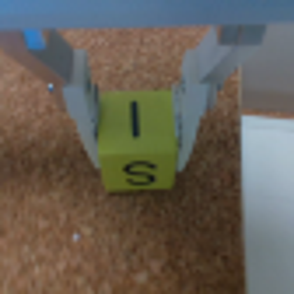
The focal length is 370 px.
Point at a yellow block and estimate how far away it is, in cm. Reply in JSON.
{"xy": [138, 148], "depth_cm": 16.3}
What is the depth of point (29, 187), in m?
0.188
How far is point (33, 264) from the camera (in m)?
0.166
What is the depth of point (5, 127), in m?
0.210
